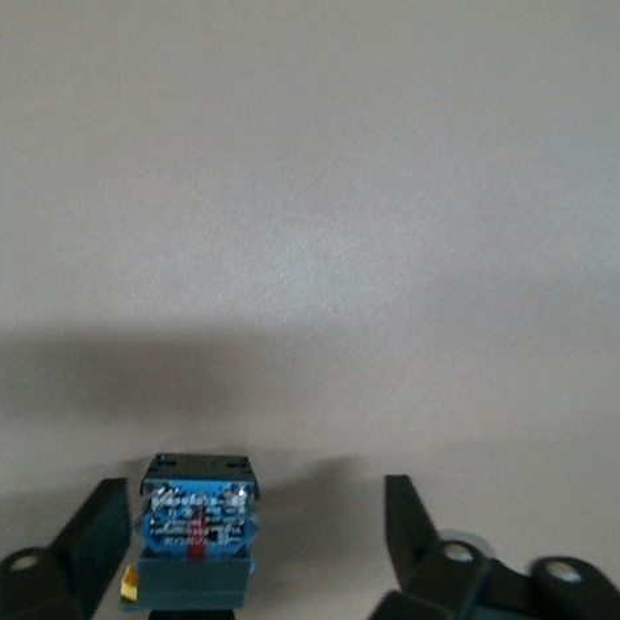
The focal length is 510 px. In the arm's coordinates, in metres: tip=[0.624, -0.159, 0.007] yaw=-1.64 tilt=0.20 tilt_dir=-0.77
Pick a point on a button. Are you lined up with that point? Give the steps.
Button: at (195, 528)
Spot straight below the gripper: (256, 491)
Error right in the picture ≈ -0.019 m
Error up in the picture ≈ -0.004 m
Picture right, in the arm's axes = (cos(yaw), sin(yaw)) = (cos(-1.64), sin(-1.64)) = (-0.069, -0.998)
Picture up, in the arm's axes = (-sin(yaw), cos(yaw)) = (0.998, -0.069)
Move = error right · picture right + error up · picture up = -0.019 · (-0.069, -0.998) + (-0.004) · (0.998, -0.069) = (-0.003, 0.019) m
Goal = tip + move = (0.624, -0.159) + (-0.003, 0.019) = (0.621, -0.140) m
Length of the move = √((-0.003)² + 0.019²) = 0.019 m
Lined up (within 0.02 m)? 0.019 < 0.02, so yes
